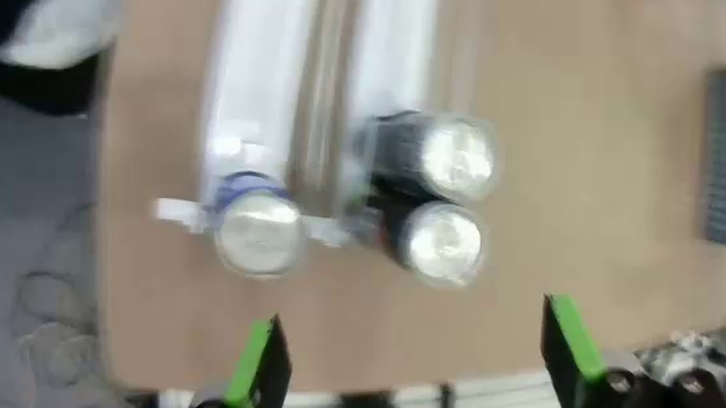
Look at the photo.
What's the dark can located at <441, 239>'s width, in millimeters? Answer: 49
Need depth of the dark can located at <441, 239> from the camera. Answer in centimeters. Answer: 30.0
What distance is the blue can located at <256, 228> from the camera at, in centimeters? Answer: 25.5
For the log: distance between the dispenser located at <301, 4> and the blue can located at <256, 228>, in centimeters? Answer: 22.1
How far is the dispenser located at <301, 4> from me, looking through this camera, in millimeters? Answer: 383
